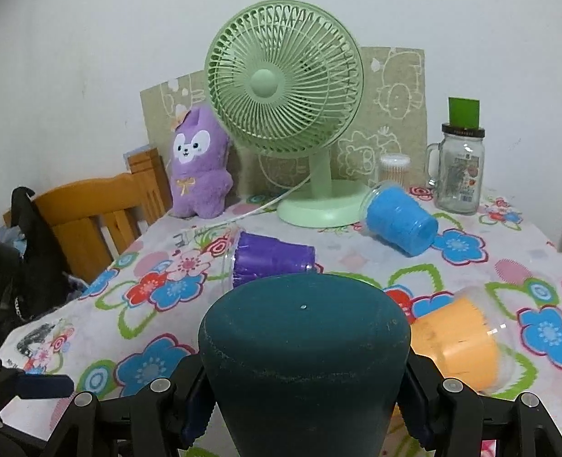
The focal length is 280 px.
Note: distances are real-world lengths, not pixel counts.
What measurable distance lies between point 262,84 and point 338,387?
317 millimetres

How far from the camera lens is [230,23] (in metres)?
0.288

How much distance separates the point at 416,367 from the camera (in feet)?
0.254

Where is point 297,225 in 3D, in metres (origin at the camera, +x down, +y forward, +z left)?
(-0.005, 0.425, -0.025)

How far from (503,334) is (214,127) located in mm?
526

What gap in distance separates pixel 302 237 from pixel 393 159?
0.702 ft

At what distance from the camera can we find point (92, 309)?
30.9 centimetres

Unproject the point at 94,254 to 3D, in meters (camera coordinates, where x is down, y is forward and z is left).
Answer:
(0.063, 0.744, 0.591)

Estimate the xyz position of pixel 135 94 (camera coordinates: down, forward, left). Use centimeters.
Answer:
(-31.9, 54.2, 34.6)

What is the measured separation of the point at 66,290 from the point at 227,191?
29.02 inches

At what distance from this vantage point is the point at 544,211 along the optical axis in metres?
0.456

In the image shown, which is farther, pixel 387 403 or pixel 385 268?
pixel 385 268

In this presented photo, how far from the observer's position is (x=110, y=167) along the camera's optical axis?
25.04 inches

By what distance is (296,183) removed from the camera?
22.51 inches

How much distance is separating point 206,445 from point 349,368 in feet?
0.514

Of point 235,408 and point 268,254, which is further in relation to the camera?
point 268,254

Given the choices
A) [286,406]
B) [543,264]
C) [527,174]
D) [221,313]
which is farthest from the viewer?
[527,174]

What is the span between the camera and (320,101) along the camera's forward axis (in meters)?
0.295

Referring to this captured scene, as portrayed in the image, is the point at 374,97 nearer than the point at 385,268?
No

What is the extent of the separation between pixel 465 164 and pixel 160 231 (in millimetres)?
538

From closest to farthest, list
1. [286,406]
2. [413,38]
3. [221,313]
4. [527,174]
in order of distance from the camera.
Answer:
1. [286,406]
2. [221,313]
3. [413,38]
4. [527,174]

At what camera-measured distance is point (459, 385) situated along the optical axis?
6.2 cm

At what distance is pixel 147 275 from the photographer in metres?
0.365
